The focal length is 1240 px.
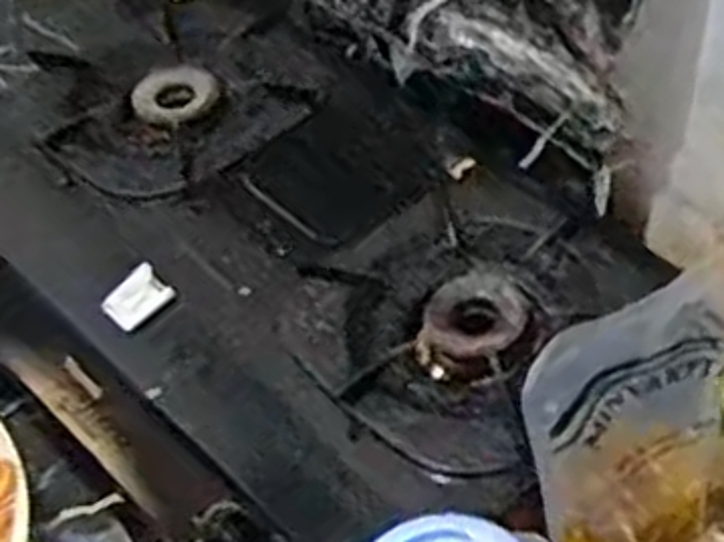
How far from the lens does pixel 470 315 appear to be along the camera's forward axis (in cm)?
80.8

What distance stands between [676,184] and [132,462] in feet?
1.376

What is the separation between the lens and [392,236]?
2.867 feet

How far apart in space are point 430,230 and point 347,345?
0.112 meters

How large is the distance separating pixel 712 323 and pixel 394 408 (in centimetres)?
22.1

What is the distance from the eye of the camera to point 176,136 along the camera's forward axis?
97.0 cm

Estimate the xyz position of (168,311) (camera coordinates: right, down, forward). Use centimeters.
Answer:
(-12.7, 2.7, 85.2)

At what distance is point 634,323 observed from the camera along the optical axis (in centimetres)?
64.0

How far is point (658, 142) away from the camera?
85.5 cm

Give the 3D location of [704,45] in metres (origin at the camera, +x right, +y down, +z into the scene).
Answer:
(0.221, -0.146, 0.782)

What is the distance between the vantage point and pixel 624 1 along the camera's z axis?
771 mm

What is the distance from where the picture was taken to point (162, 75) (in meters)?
1.027

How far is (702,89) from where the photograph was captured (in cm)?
81.1

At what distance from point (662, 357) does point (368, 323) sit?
22.7cm

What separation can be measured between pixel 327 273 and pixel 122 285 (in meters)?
0.136

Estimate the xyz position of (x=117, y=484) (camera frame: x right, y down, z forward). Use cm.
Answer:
(-16.0, 14.2, 85.7)

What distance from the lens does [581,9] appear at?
81.8 cm
